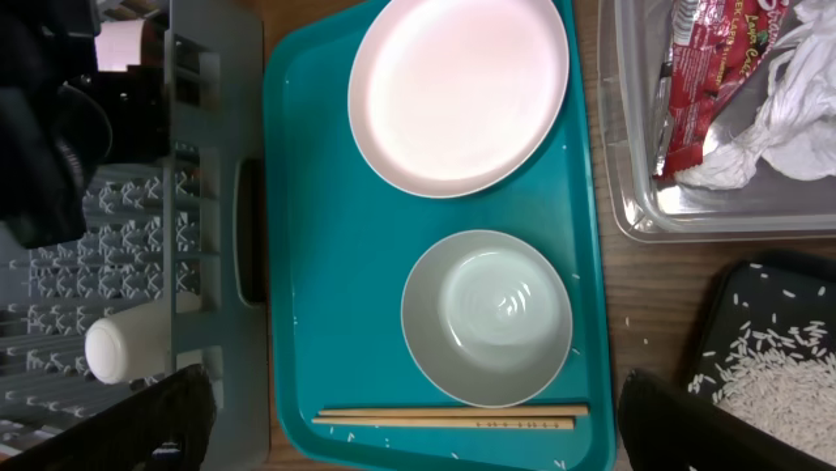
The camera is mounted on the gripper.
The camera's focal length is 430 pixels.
**Question:** displacement to the plate at (x=457, y=90), fingertip origin, gripper axes
[centimetres] Tell me briefly.
**Answer:** 3.4 cm to the right, 3.3 cm up and 29.6 cm forward to get there.

**Question:** displacement to the chopsticks at (x=451, y=418), fingertip origin, gripper axes
[centimetres] Tell me briefly.
**Answer:** 2.9 cm to the right, 20.5 cm down and 17.7 cm forward to get there.

**Question:** displacement to the tissue at (x=783, y=131), fingertip origin, gripper axes
[centimetres] Tell me briefly.
**Answer:** 20.6 cm to the right, 2.6 cm up and 16.8 cm forward to get there.

**Question:** displacement to the red wrapper at (x=712, y=66), fingertip origin, gripper axes
[centimetres] Tell me briefly.
**Answer:** 17.9 cm to the right, 5.8 cm up and 20.2 cm forward to get there.

**Question:** Compute the lateral displacement of the white cup at (x=127, y=347) from the center of the fingertips. [centimetres] Tell me briefly.
**Answer:** Maybe 24.4 cm to the left.

**Question:** Quick one: depth of the white cup at (x=127, y=347), in centimetres? Tell me briefly.
**Answer:** Roughly 35.6 cm from the viewpoint.

